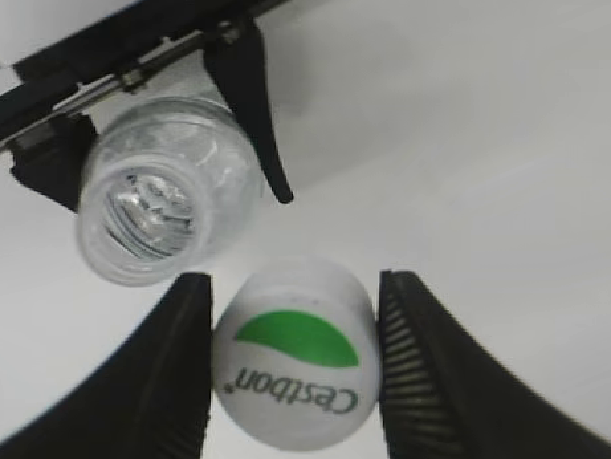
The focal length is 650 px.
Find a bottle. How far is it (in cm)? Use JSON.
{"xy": [296, 353], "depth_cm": 11.3}
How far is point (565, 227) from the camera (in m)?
0.33
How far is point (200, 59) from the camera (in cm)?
30.6
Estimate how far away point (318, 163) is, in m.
0.32
